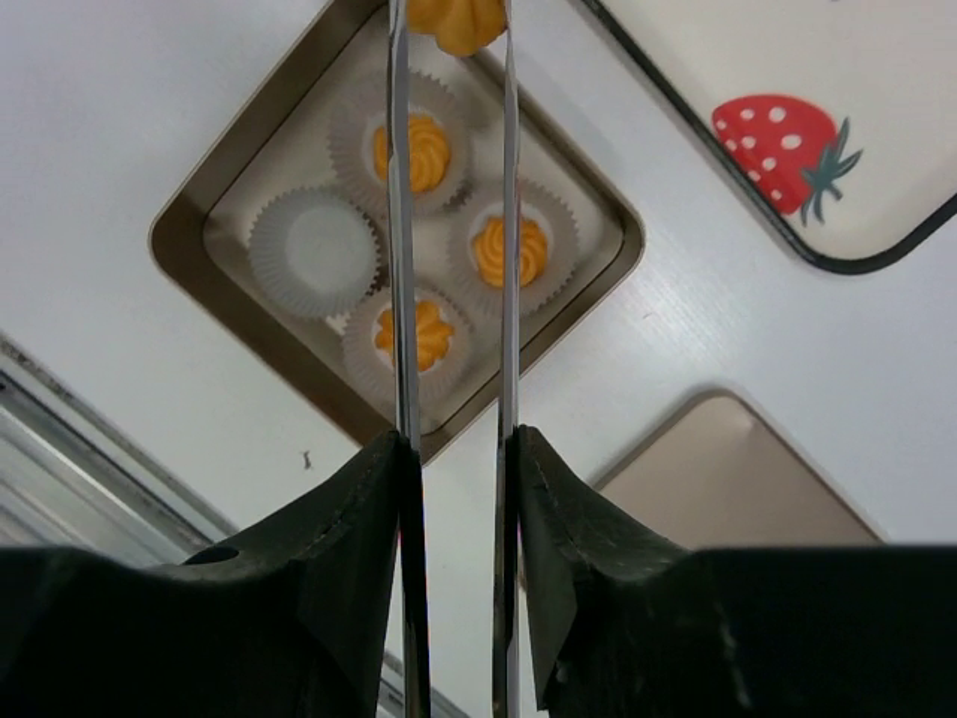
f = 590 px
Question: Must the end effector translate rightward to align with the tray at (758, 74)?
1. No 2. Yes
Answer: 2. Yes

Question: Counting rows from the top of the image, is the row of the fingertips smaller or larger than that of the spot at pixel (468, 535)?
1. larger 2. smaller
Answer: 2. smaller

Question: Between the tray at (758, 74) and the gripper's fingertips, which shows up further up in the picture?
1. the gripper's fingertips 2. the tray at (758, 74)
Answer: 2. the tray at (758, 74)

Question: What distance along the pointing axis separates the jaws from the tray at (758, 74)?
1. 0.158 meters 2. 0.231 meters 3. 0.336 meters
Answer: 2. 0.231 meters

